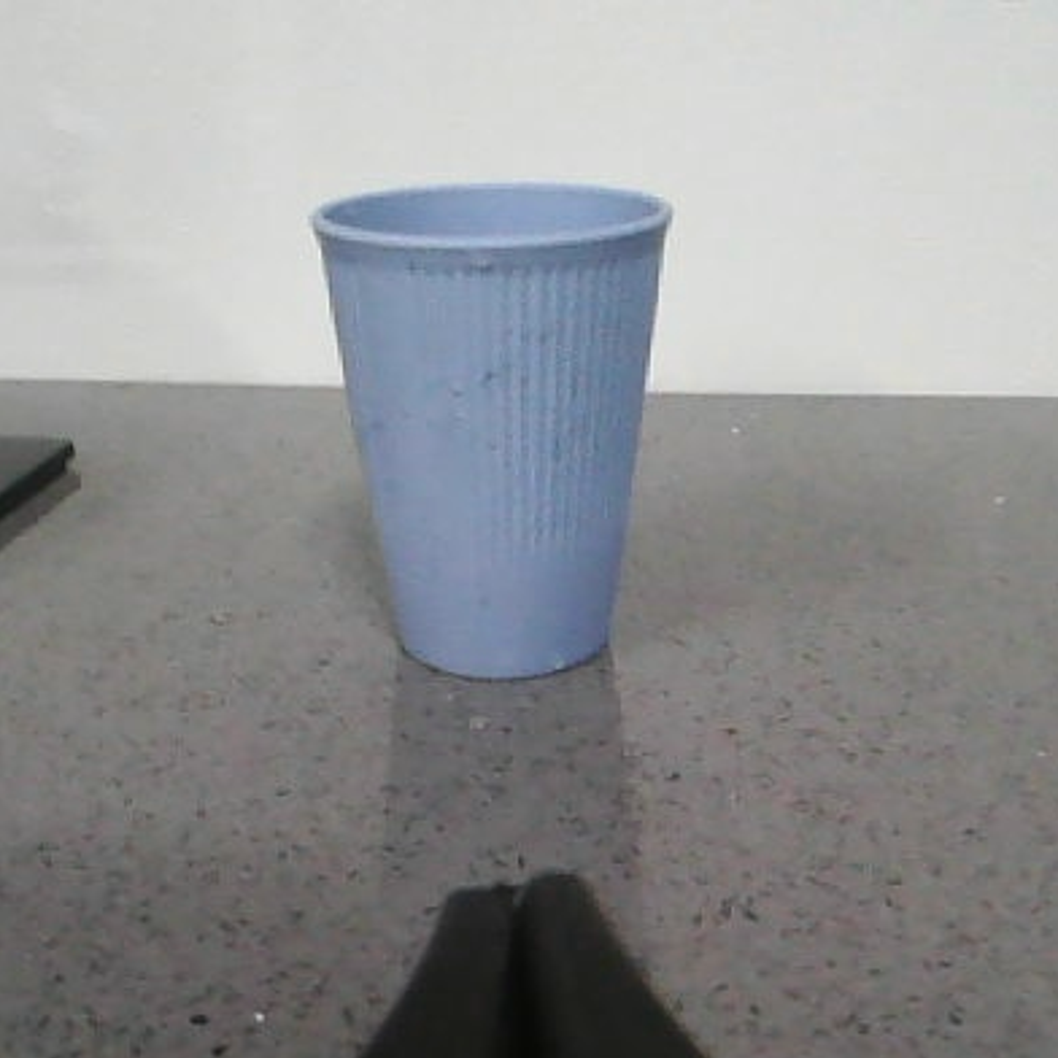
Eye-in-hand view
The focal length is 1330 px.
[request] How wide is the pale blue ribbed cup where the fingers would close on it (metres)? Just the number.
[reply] 0.067
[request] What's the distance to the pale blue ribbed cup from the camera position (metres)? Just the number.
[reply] 0.279
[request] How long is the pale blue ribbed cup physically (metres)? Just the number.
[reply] 0.127
